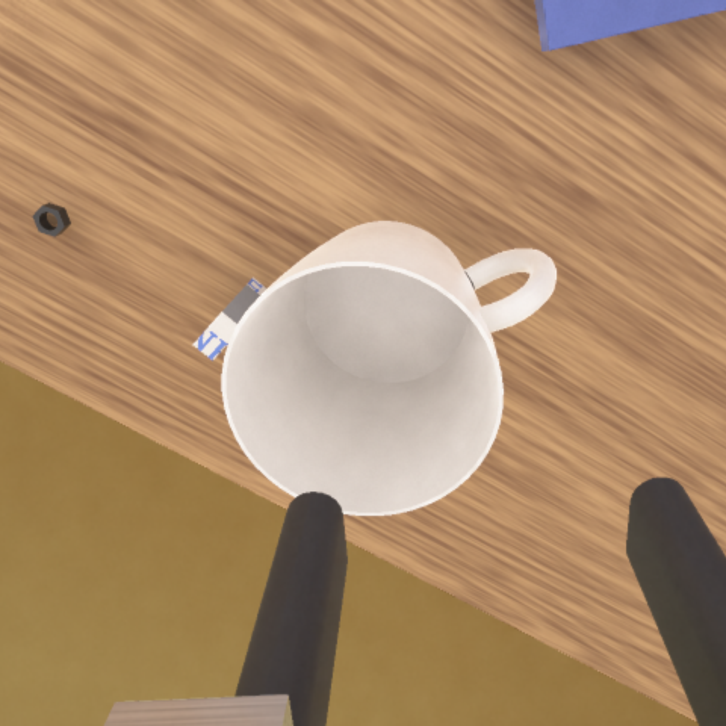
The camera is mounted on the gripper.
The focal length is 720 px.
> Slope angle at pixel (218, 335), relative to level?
Roughly 0°.
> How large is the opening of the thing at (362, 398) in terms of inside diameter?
Roughly 9.6 cm.
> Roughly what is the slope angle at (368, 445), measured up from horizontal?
Roughly 85°.
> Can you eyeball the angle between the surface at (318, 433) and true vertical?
Roughly 5°.
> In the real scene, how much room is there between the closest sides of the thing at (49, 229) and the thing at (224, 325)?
Roughly 8.0 cm.
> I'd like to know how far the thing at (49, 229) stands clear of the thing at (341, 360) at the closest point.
Roughly 11.1 cm.
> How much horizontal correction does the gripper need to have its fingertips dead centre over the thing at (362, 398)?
Roughly 4.6 cm.
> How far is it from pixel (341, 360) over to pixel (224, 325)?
Roughly 7.0 cm.
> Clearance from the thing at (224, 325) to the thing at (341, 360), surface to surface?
Roughly 1.1 cm.
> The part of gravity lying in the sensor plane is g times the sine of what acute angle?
Roughly 24°.
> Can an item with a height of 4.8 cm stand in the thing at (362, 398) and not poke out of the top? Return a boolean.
True
